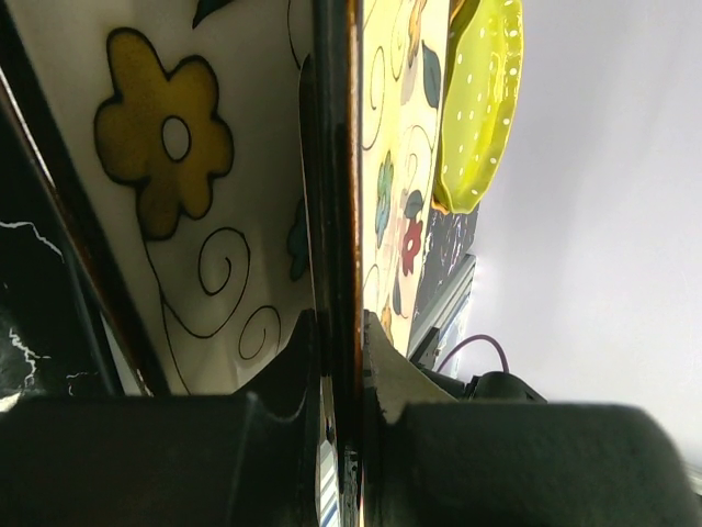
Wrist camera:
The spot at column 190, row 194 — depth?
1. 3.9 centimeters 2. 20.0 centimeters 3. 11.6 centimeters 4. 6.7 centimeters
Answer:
3
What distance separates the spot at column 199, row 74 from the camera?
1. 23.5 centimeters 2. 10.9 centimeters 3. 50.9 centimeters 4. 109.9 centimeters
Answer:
2
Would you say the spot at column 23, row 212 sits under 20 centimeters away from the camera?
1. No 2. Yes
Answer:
2
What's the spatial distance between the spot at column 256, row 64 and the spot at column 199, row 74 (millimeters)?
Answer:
24 millimeters.
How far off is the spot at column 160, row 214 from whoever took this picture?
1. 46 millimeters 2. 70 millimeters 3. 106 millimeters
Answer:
3
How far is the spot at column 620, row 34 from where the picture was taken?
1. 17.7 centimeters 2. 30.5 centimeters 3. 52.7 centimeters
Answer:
3
